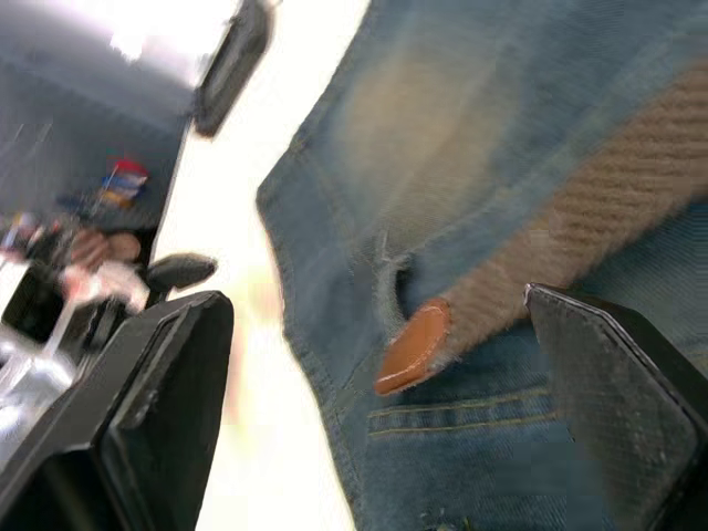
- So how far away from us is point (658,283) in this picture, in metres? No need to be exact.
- about 0.12 metres
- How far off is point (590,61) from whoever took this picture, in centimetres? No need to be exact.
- about 15 centimetres
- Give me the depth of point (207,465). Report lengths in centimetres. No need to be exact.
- about 8 centimetres
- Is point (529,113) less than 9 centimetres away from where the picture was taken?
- no
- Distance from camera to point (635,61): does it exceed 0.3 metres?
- no
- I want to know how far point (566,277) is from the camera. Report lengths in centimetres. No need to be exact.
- about 12 centimetres
